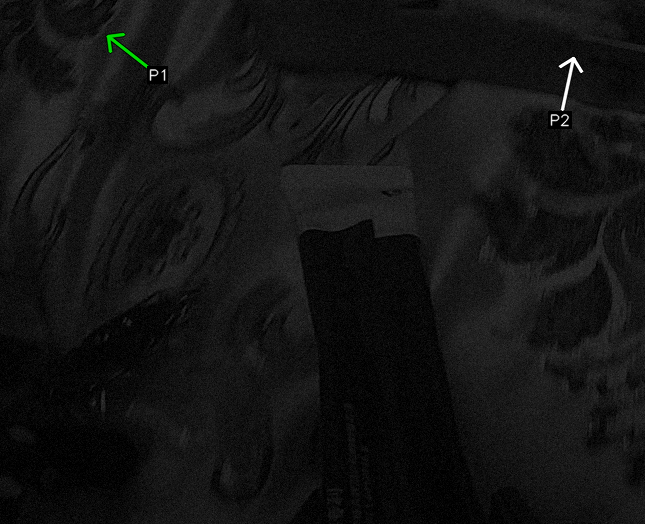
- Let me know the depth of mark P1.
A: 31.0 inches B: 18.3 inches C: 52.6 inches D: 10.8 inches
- D
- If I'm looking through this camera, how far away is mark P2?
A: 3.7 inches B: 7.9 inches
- B
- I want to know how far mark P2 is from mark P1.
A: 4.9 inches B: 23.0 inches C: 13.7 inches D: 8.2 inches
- D
